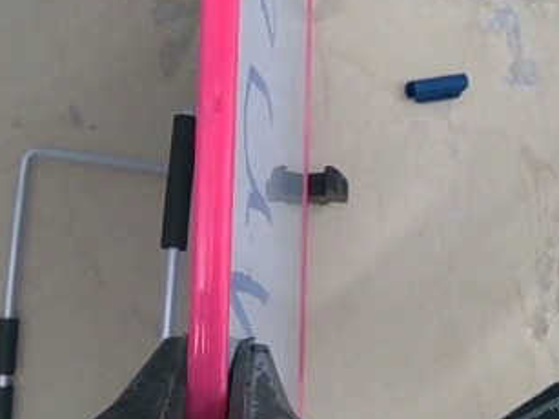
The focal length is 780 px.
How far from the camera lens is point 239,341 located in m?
0.13

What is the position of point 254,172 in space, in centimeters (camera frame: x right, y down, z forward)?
(-0.5, -0.7, 14.9)

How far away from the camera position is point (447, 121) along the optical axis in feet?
1.62

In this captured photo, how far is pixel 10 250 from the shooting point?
364 mm

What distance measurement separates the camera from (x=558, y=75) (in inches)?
21.38

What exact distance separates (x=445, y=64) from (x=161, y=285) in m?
0.23

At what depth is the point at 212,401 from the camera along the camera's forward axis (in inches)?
4.51

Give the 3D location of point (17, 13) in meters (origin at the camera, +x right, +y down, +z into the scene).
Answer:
(-0.128, -0.095, 0.380)

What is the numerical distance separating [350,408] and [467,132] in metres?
0.19

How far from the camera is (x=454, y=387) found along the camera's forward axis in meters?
0.47

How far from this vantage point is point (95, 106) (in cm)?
39.2

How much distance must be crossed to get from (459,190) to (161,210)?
0.20 meters

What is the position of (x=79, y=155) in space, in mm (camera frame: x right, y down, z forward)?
(-99, -26, 384)

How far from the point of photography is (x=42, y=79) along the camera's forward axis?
0.38 m

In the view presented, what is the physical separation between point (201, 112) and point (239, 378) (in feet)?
0.14

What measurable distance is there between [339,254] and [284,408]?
342 millimetres

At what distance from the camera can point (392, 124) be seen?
47.3cm
